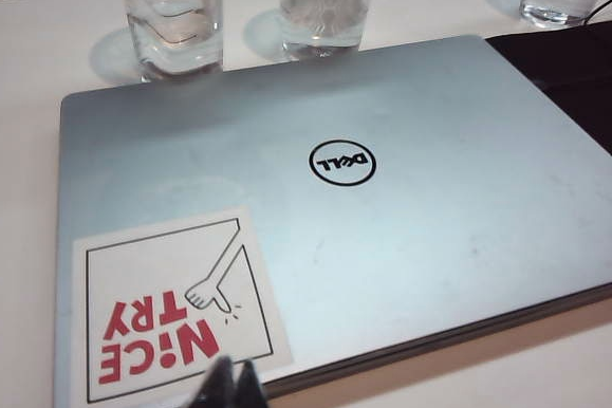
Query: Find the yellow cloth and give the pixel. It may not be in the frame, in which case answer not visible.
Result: not visible
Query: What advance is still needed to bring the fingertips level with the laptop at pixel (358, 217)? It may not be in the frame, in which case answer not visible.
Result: The laptop at pixel (358, 217) is 6.1 inches ahead.
